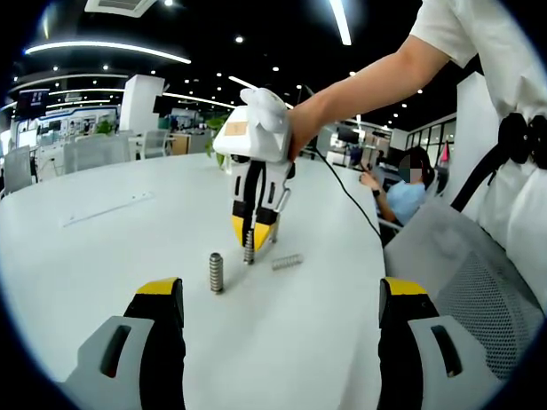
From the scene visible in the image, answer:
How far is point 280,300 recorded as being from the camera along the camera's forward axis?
217 millimetres

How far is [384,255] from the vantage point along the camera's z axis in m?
0.352

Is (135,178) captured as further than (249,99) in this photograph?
Yes

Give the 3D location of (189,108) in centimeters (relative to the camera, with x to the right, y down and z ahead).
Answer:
(-299.4, -338.6, 557.3)

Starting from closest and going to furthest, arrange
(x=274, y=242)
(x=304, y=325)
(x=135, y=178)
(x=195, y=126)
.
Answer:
(x=304, y=325) → (x=274, y=242) → (x=135, y=178) → (x=195, y=126)

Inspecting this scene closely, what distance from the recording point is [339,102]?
0.712ft

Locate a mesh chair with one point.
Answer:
[482,287]

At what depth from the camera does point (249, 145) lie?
0.167 meters

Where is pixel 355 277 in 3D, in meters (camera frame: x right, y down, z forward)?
(0.134, 0.120, 0.273)

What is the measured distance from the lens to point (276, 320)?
18.6 centimetres

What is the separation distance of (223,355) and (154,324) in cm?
12.0

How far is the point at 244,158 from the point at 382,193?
107.4 centimetres

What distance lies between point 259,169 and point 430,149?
225.92 inches

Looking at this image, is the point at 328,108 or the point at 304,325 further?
the point at 328,108

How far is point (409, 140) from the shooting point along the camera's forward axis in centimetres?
489.2

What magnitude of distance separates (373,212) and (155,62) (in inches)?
227.23

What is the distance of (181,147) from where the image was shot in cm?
430.3

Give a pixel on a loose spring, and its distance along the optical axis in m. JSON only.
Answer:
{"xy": [287, 260], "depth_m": 0.287}

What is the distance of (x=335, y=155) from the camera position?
14.523 ft
